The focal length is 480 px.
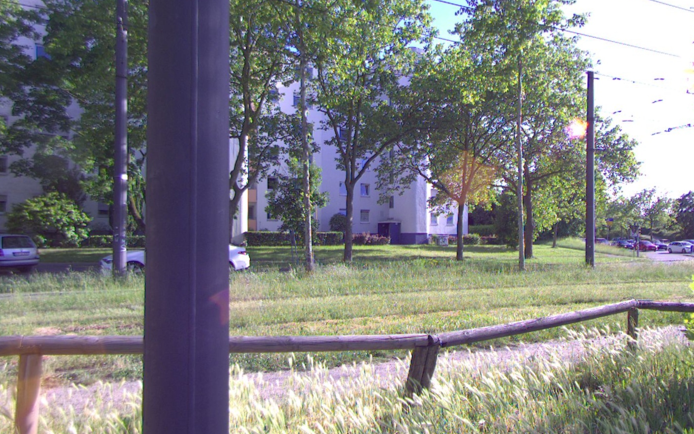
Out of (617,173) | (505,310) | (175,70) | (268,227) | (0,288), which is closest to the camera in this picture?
(175,70)

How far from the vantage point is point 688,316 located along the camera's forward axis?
4.39 meters

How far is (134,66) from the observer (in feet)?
6.20

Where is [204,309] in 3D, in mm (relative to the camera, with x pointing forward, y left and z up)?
(8231, 2360, -1499)

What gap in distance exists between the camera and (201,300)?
32.1ft

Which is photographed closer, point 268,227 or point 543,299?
point 543,299

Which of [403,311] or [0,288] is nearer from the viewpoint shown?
[403,311]

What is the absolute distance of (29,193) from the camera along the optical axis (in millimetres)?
37651

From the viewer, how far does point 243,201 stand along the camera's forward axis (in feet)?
137

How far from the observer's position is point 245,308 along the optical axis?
8155 mm

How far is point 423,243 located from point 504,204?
1061 centimetres

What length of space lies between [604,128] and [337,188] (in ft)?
90.4

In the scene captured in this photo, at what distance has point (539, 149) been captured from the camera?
105 ft

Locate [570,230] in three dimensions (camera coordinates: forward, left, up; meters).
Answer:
(65.78, -31.37, -1.75)

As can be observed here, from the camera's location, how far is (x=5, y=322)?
7.09 metres

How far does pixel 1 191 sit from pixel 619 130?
4351 centimetres

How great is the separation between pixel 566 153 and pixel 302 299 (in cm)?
2343

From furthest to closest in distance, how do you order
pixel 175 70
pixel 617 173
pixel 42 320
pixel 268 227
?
pixel 268 227, pixel 617 173, pixel 42 320, pixel 175 70

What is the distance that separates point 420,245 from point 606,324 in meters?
34.5

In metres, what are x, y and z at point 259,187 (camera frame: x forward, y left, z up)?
(46.87, 8.29, 2.63)

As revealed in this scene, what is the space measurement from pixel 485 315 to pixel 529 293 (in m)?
3.36

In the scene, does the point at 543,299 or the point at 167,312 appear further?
the point at 543,299

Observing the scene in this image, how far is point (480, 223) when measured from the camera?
67253 millimetres
